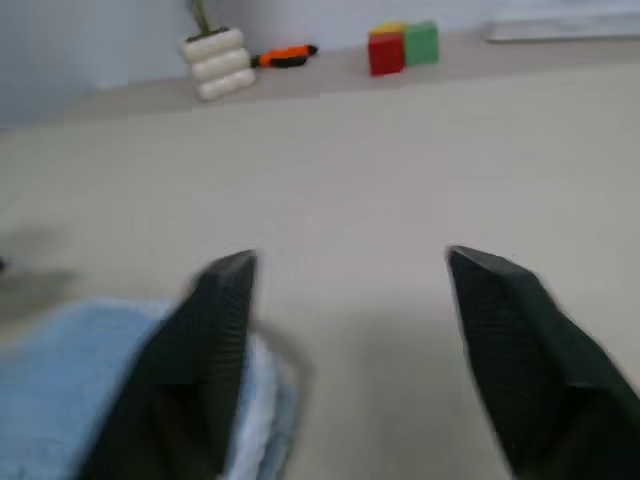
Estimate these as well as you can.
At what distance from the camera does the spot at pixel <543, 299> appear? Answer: Close to 7.0 cm.
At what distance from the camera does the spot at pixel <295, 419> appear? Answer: Close to 15.9 cm.
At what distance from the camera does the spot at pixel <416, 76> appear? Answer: Close to 45.6 cm.
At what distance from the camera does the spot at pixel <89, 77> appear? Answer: Close to 82.8 cm.
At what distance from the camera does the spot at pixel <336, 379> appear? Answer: Close to 16.7 cm.
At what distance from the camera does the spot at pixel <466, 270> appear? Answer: Close to 9.2 cm.
